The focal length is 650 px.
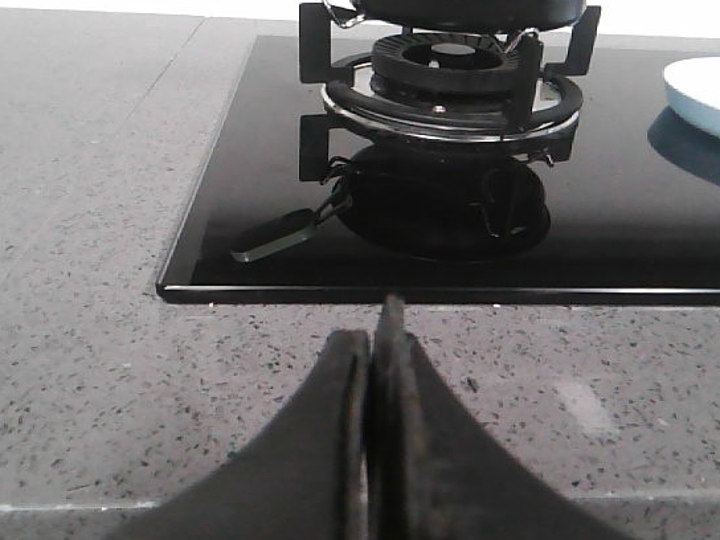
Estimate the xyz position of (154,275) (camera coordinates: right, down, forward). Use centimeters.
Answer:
(-8.0, 0.2, 25.8)

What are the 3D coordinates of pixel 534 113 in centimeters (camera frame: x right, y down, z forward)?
(10.9, -9.8, 39.9)

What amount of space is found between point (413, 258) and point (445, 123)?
0.137 m

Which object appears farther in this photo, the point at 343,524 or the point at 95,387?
the point at 95,387

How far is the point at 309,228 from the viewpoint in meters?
0.286

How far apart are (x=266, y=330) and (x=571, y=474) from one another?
0.356ft

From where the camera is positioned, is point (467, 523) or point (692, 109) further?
point (692, 109)

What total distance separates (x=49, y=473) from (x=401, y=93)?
0.302m

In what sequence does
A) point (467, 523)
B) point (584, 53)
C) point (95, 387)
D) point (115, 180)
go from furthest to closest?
point (584, 53)
point (115, 180)
point (95, 387)
point (467, 523)

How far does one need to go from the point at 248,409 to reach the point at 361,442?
10.6 cm

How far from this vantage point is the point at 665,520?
0.570 ft

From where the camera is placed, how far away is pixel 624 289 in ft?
0.828

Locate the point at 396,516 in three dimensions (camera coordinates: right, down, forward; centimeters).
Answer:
(0.4, 3.0, 8.1)

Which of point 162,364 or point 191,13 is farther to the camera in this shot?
point 191,13

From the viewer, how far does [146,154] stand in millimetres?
360

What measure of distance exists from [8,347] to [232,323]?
71 mm

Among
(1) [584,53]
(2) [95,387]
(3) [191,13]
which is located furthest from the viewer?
(3) [191,13]

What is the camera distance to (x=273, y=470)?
7.2 cm

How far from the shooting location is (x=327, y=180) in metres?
0.327

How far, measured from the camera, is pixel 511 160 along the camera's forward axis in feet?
1.177

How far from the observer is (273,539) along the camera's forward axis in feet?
0.191

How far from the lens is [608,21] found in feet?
2.293

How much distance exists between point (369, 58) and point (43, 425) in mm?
358
